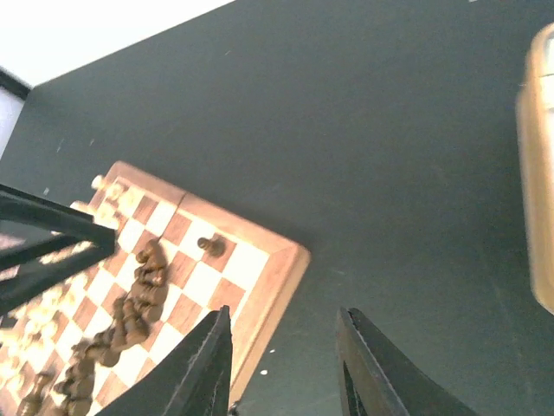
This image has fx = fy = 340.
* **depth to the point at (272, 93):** 382 millimeters
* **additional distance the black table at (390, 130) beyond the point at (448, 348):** 78 millimeters
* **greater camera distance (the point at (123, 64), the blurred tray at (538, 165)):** The point at (123, 64)
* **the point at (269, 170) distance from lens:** 342 millimeters
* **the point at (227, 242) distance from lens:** 302 millimeters
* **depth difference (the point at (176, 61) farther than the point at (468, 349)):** 280 millimeters
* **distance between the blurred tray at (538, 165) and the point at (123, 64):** 593 millimeters
